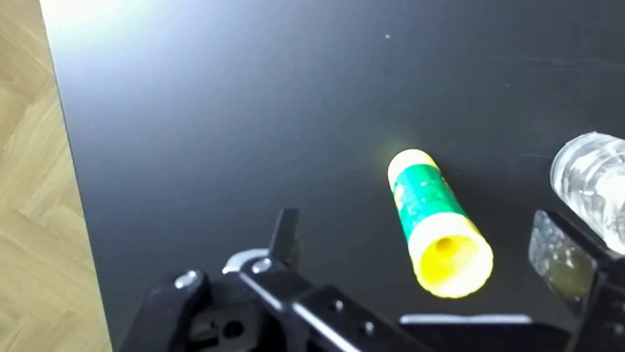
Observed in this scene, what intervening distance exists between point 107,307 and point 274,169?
0.17 m

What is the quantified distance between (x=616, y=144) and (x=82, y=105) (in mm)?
316

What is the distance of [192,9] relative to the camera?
25.3 cm

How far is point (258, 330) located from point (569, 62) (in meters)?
0.24

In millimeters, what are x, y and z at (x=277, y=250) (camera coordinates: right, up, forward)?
(-10, -22, 125)

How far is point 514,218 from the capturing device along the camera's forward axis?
0.28 metres

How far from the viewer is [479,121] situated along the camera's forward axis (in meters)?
0.26

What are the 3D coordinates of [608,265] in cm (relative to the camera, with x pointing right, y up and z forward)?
(8.3, -2.5, 11.6)

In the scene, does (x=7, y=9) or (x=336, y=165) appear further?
(x=7, y=9)

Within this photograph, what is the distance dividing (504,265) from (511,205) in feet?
0.15

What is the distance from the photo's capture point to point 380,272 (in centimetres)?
30.2

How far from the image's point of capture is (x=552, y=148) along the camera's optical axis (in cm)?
26.3

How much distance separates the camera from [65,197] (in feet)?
3.77

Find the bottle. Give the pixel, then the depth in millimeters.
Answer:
(605, 186), 206 millimeters

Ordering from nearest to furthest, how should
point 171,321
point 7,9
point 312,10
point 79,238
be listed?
point 171,321
point 312,10
point 7,9
point 79,238

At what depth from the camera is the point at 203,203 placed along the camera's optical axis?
0.29 metres

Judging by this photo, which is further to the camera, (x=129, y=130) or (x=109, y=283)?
(x=109, y=283)

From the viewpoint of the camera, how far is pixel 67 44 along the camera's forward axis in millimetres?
265
